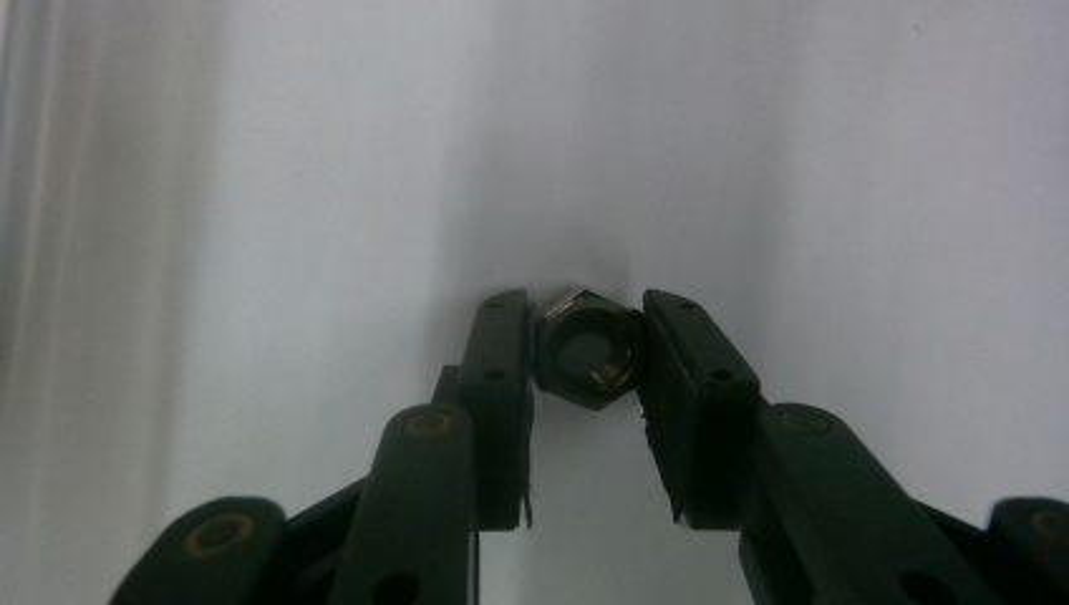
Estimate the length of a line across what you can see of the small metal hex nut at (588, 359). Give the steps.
Real size ~ 1.9 cm
Edge pixels: (588, 291), (588, 407)
Size in the image = 407 - 291 = 116 px
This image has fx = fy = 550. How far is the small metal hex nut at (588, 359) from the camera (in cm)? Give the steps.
Distance = focal length * real size / size in the image = 550 * 1.9 / 116 = 9.0 cm
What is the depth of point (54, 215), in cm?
9.6
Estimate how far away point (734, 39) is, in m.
0.111
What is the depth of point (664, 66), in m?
0.109
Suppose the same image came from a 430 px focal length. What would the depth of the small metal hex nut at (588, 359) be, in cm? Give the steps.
Distance = focal length * real size / size in the image = 430 * 1.9 / 116 = 7.0 cm
